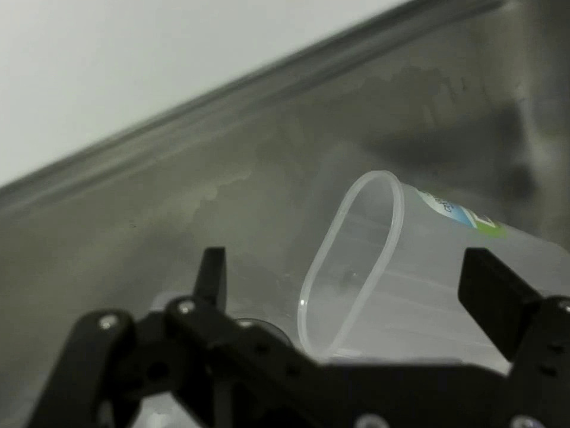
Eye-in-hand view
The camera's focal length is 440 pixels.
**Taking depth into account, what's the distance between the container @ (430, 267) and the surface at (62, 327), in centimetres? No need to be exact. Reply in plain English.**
Estimated: 34 cm.

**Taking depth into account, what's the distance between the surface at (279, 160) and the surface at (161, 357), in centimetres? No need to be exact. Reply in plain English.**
Estimated: 29 cm.

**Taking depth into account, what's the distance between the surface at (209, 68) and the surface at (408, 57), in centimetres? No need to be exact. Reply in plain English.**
Estimated: 22 cm.

